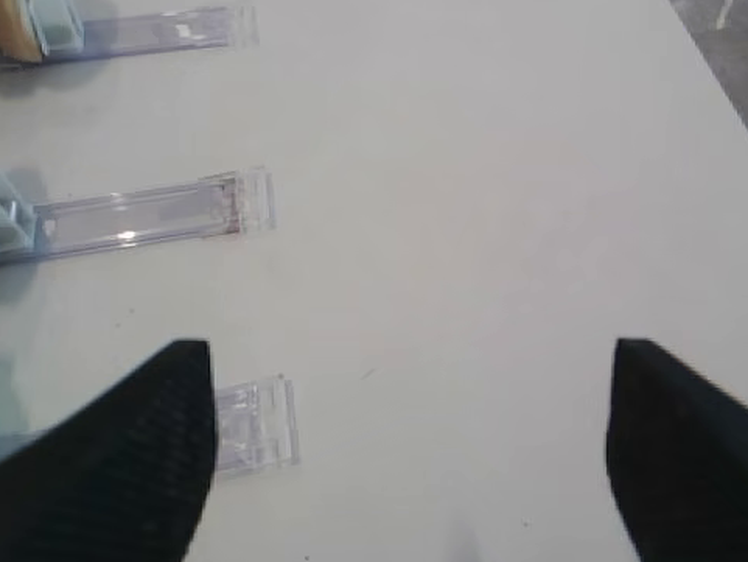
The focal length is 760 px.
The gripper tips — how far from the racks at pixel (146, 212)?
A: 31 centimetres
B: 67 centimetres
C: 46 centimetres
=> A
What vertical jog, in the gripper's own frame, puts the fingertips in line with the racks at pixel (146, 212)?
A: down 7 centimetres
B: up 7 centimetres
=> A
